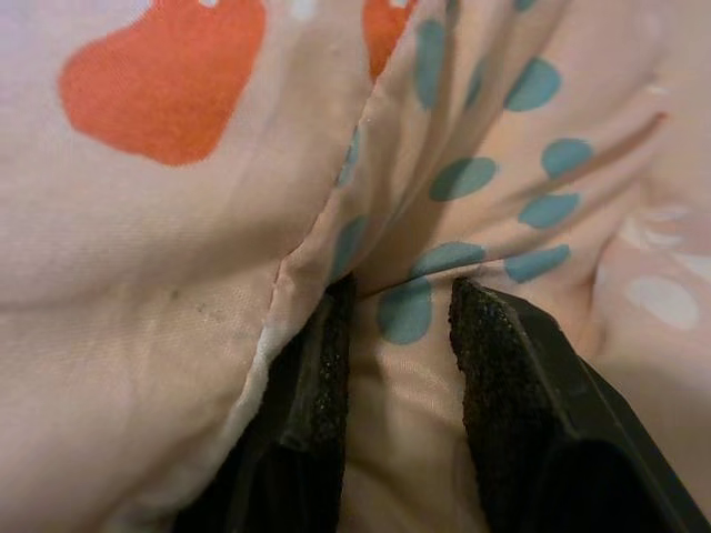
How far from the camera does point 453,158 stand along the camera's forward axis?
0.336 feet

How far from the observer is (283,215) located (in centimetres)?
6.6

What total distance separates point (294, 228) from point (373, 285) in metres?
0.04

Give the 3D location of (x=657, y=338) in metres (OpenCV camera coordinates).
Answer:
(0.066, 0.017, 0.098)

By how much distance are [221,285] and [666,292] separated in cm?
10.0

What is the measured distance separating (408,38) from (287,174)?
30mm

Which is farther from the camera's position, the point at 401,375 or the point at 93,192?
the point at 401,375

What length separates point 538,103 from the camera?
0.352 ft

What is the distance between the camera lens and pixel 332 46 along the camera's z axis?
0.07 m

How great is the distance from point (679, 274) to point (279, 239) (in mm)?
97

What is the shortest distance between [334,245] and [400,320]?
0.122 ft

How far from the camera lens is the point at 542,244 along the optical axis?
0.11 metres

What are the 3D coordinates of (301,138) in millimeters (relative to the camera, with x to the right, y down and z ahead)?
(-8, -19, 67)

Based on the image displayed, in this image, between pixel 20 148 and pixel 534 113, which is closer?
pixel 20 148

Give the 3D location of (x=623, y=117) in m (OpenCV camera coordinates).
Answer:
(0.066, -0.036, 0.111)

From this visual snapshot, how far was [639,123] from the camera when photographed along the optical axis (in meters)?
0.11

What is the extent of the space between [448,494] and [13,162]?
0.299 ft

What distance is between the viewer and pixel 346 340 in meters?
0.08

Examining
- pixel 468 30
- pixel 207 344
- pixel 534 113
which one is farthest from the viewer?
pixel 534 113

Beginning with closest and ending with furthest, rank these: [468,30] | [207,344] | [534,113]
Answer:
[207,344] < [468,30] < [534,113]

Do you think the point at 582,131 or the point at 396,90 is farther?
the point at 582,131

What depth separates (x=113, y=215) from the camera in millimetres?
61

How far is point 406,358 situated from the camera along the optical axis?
0.324 ft
